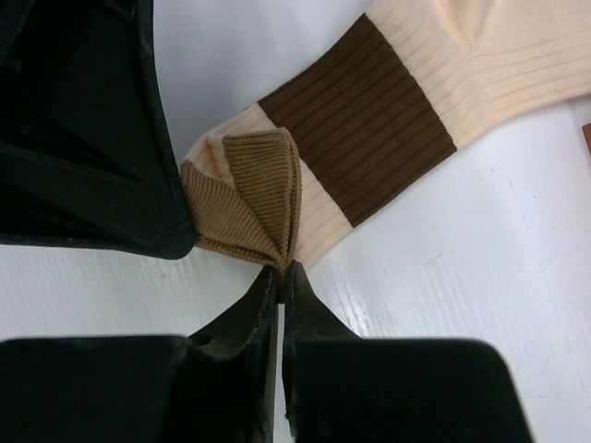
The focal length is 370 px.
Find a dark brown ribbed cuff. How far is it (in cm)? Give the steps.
Position in the image: (367, 133)
Opposite edges: (315, 63), (409, 185)
Span in the image = sqrt((409 - 315)^2 + (185 - 63)^2) = 154 px
Physical span ≈ 7.6 cm
Distance = focal length * physical span / span in the image = 370 * 7.6 / 154 = 18.3 cm
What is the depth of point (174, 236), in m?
0.13
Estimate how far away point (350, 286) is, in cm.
18.1
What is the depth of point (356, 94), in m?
0.18
